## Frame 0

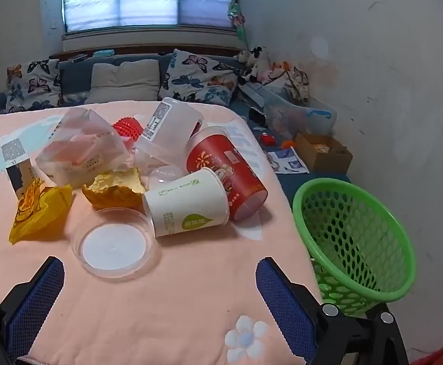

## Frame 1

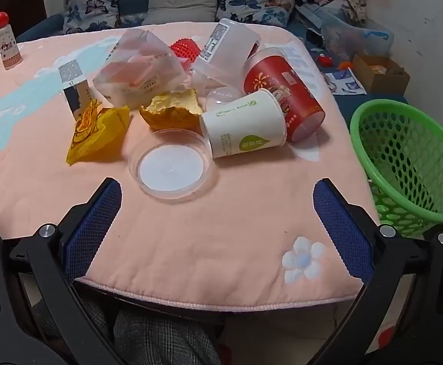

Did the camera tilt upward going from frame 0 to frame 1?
No.

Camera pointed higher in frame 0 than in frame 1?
Yes.

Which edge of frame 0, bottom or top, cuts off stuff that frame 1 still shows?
Bottom.

